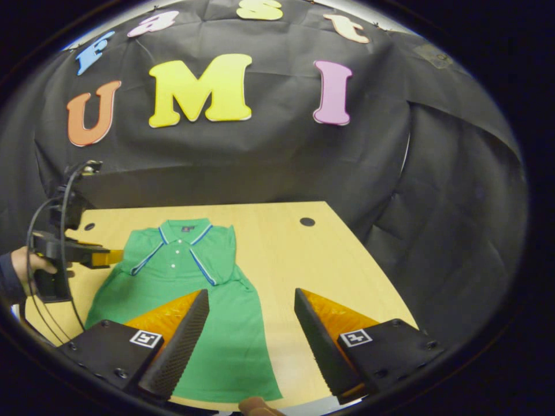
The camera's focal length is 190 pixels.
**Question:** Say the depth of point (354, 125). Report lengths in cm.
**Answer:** 62.2

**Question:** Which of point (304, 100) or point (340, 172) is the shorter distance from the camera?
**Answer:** point (304, 100)

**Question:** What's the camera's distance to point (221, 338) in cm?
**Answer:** 23.8

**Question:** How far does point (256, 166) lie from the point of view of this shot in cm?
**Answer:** 64.2

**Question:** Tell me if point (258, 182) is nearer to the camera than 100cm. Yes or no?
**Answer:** Yes

